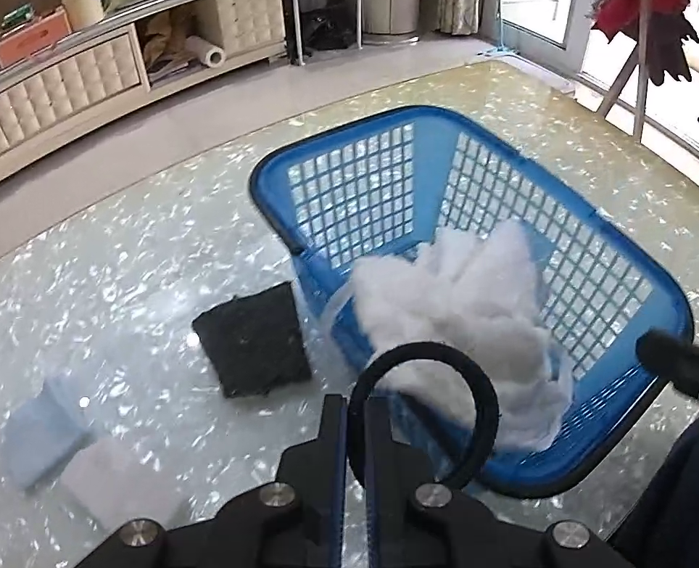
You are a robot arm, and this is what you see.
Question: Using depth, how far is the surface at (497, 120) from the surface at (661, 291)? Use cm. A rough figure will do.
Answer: Estimated: 41 centimetres.

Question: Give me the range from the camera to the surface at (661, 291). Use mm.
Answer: It's 218 millimetres away.

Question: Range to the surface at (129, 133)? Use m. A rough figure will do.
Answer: Around 1.36 metres.

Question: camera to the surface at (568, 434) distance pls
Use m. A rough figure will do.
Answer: 0.20 metres from the camera.

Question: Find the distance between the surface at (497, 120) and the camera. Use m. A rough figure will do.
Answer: 0.56 metres.

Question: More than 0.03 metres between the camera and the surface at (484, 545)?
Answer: Yes.

